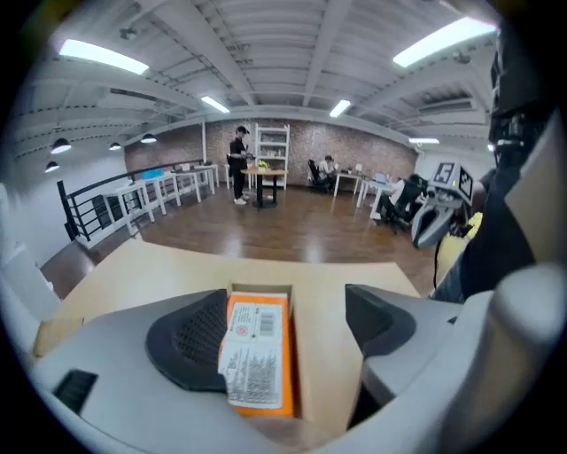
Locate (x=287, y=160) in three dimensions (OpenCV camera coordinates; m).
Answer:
(0.084, -1.981, 3.742)

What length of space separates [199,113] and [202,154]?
1.313m

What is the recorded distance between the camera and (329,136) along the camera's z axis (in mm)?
3535

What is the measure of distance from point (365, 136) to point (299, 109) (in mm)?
2241

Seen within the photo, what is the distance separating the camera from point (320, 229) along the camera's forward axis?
1.997 m

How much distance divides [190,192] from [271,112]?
3287mm

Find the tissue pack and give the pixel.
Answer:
[257, 355]

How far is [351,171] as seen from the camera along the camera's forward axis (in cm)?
382.6

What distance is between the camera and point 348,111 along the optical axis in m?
2.905

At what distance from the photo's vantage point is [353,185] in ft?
13.679

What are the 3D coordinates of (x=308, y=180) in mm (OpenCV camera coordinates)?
(781, -1493, 4168)

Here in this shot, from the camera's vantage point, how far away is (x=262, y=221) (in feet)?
6.913

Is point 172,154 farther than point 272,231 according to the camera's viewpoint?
Yes

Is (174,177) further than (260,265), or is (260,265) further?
(174,177)

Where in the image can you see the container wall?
[262,289]

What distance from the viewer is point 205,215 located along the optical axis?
2152 millimetres

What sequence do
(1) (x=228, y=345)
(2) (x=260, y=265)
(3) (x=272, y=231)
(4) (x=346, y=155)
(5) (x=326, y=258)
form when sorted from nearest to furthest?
1. (1) (x=228, y=345)
2. (2) (x=260, y=265)
3. (5) (x=326, y=258)
4. (3) (x=272, y=231)
5. (4) (x=346, y=155)

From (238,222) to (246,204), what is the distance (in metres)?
0.751

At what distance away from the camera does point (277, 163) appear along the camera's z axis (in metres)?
3.901
